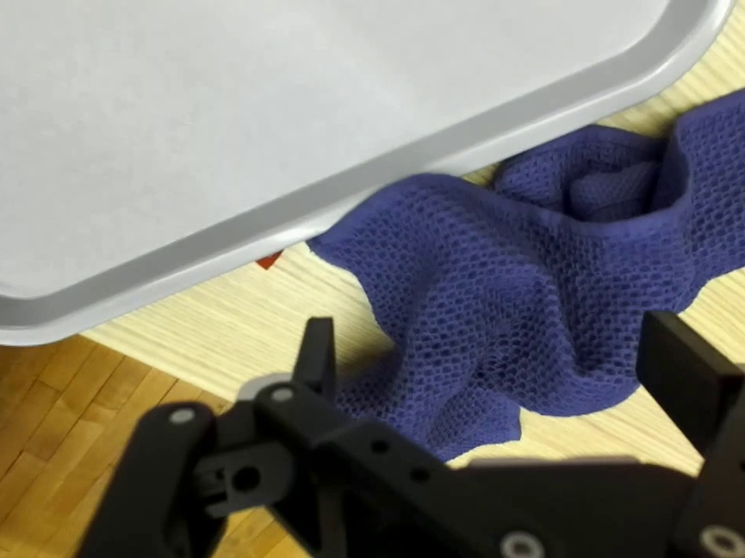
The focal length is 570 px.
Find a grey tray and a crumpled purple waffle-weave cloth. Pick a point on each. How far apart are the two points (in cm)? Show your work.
Grey tray: at (375, 174), depth ≈ 26.8 cm
Crumpled purple waffle-weave cloth: at (500, 287), depth ≈ 25.6 cm
Gap across the image ≈ 7.8 cm
Depth gap = 26.8 - 25.6 = 1.2 cm
Straight-line distance = √(gap across the image² + depth gap²) = √(7.8² + 1.2²) = 7.9 cm
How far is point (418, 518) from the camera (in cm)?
7.6
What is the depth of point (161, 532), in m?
0.08
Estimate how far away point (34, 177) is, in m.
0.27
